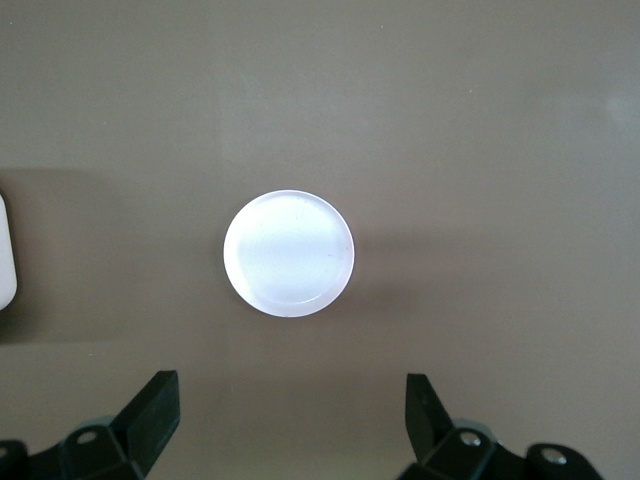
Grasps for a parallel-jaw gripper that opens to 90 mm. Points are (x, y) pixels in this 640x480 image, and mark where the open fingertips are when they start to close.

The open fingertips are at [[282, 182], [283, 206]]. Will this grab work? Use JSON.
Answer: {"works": true}

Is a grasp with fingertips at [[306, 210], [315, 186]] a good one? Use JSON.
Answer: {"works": true}

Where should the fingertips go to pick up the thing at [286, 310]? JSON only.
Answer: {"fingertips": [[333, 266], [356, 272]]}

